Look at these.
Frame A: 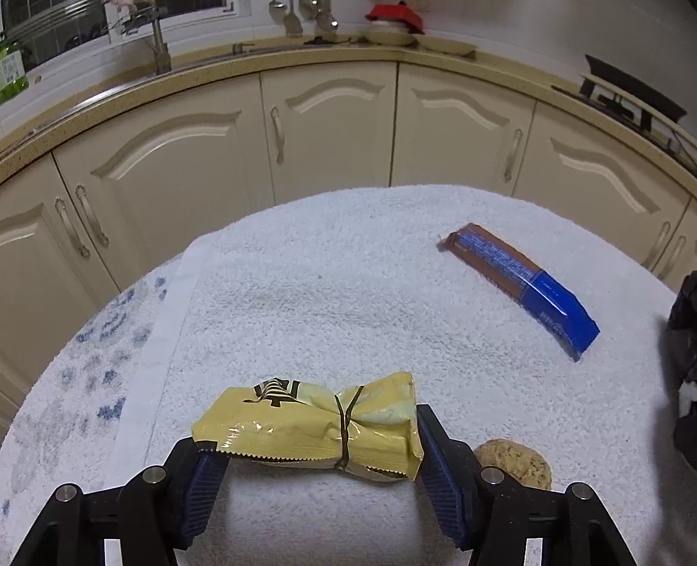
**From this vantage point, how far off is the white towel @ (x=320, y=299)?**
About 14.2 cm.

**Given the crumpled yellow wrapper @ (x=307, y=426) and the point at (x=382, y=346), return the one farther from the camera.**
The point at (x=382, y=346).

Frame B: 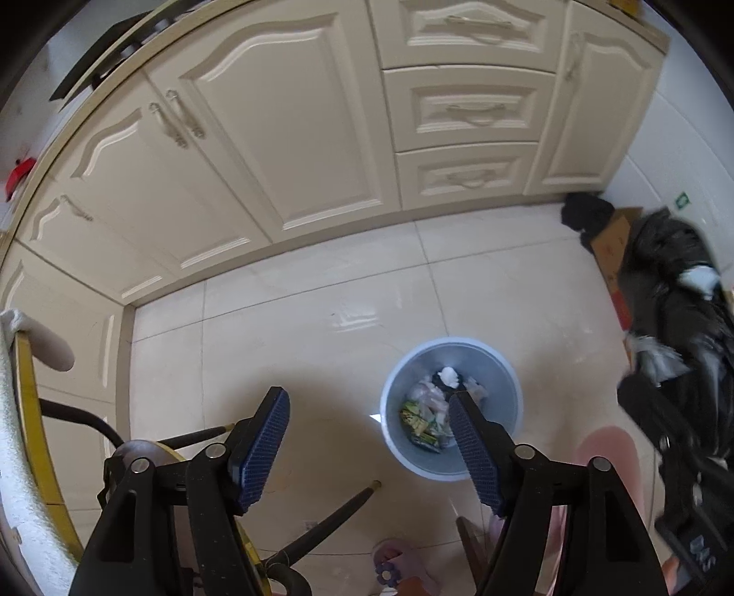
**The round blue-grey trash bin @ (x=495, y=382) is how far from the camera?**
About 45.8 cm.

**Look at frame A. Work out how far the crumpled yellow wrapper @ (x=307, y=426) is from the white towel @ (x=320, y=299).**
About 6.6 cm.

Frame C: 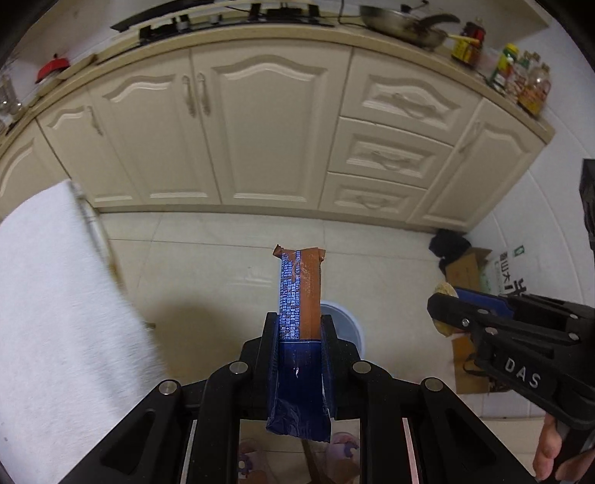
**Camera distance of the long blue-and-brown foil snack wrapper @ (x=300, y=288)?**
About 12.2 cm.

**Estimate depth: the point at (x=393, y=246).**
About 100.9 cm.

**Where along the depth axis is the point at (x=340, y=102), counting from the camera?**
About 55.2 cm.

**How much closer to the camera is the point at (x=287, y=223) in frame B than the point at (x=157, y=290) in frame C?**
15.8 cm.

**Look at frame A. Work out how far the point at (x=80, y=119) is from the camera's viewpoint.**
About 36.7 cm.

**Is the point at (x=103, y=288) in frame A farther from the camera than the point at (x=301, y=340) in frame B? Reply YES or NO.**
NO.

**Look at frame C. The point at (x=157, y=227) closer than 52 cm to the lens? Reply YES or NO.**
NO.

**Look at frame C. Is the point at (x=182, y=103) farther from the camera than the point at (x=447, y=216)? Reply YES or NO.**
NO.

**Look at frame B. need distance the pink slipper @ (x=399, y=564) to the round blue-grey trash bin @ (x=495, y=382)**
About 48.1 cm.

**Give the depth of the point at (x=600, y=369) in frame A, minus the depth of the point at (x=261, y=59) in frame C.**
-33.1 cm.

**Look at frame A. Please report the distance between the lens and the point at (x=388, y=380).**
About 10.5 cm.

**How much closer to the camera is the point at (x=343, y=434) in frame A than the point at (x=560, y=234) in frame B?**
64.7 cm.

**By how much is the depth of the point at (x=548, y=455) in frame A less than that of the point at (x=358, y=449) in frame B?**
54.7 cm.

